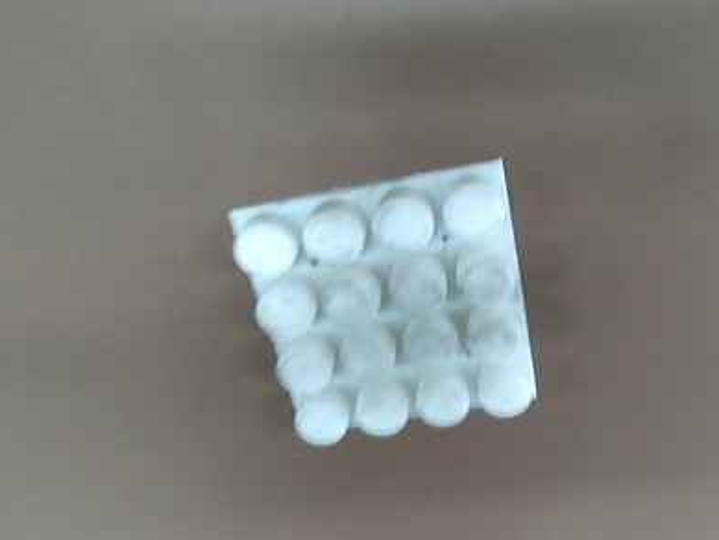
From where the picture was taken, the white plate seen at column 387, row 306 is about 14 inches away.
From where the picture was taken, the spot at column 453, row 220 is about 13 inches away.
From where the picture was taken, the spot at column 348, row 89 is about 13 inches away.
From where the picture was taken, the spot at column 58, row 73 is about 13 inches away.
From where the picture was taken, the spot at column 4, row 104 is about 13 inches away.
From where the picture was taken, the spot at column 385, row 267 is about 14 inches away.
